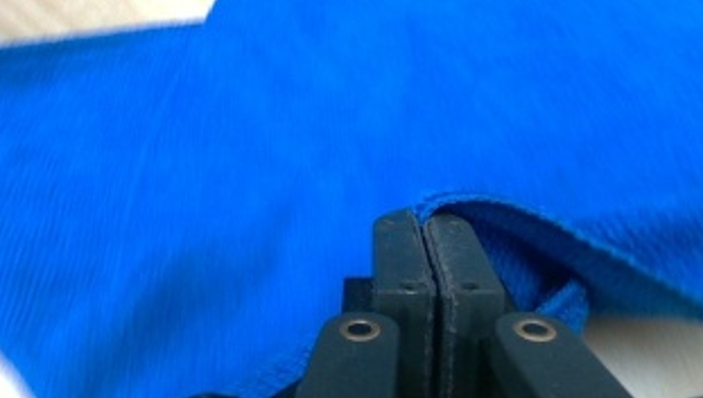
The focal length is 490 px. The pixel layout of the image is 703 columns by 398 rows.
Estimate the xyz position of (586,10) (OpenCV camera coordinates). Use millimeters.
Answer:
(88, -70, 181)

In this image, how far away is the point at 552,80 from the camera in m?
0.17

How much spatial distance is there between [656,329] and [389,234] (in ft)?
0.29

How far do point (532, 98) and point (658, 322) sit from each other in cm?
8.1

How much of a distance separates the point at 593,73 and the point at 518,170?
48 millimetres

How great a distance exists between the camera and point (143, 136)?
175 mm

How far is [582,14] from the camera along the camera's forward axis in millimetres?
180

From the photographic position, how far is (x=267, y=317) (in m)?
0.13

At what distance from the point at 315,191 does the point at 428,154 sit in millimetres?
39

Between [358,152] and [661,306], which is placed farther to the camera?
[358,152]

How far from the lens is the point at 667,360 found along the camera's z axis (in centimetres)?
12.7

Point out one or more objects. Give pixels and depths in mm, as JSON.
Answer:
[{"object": "cloth", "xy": [349, 93], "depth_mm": 177}]

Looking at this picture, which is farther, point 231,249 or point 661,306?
point 231,249

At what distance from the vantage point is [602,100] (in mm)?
163

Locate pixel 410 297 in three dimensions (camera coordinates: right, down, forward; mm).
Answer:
(10, 16, 78)

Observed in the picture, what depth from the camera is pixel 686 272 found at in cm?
11.2

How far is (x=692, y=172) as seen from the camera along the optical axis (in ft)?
0.48

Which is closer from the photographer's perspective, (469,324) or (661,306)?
(469,324)
